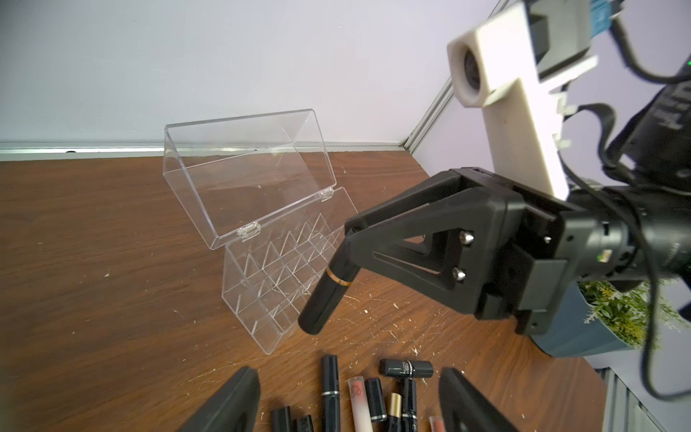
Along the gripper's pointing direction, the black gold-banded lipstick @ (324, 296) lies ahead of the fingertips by 2.5 inches.
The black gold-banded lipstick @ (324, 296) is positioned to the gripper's left.
